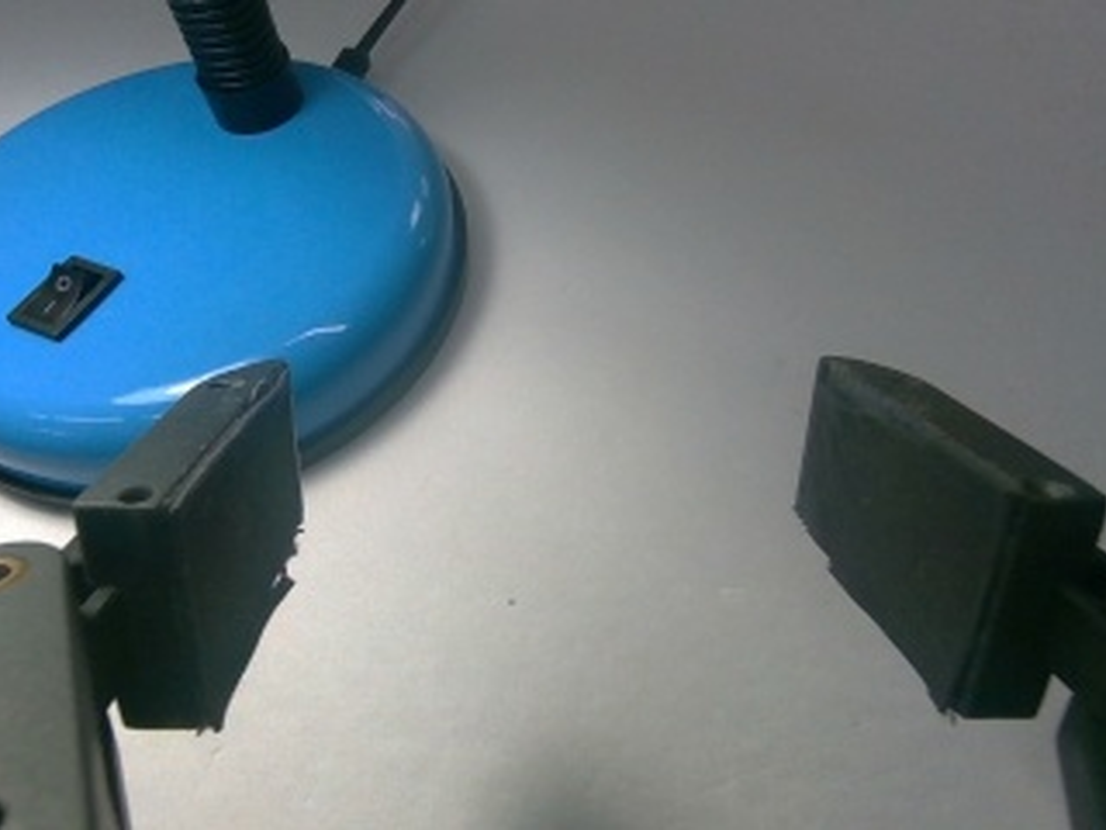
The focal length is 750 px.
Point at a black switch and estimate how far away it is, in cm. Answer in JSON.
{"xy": [77, 285], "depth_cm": 16.6}
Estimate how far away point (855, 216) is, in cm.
19.9
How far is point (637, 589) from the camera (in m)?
0.15
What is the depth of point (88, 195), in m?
0.18
